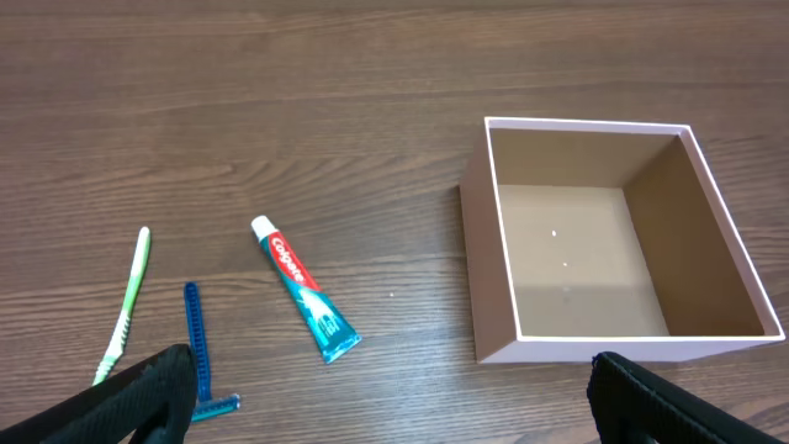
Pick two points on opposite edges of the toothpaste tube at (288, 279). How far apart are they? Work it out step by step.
Real size ≈ 13.4 cm
Edge pixels: (255, 235), (344, 351)
Apparent size = √((344 - 255)² + (351 - 235)²) = 146 px
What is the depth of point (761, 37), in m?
0.58
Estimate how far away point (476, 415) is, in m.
0.32
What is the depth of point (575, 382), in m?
0.34
